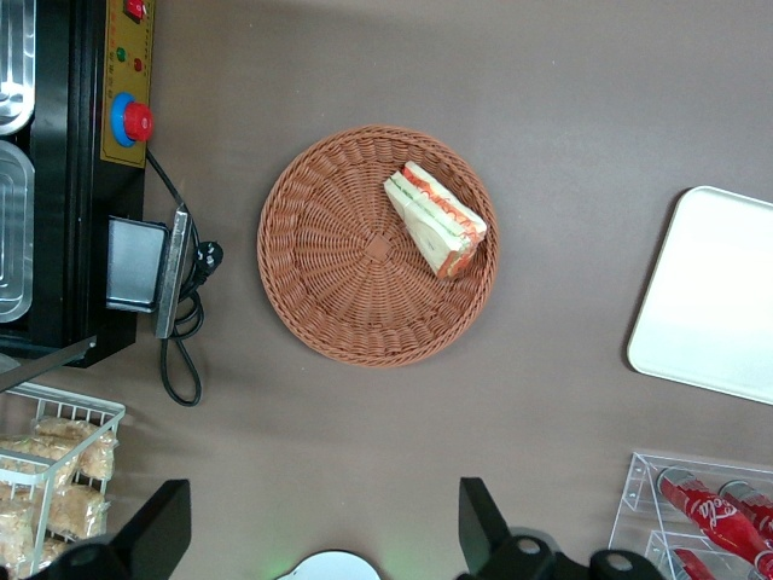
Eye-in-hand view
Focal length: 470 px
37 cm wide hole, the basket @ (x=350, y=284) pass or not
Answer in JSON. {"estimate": true}
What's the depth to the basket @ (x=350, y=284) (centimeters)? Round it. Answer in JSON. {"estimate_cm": 61}
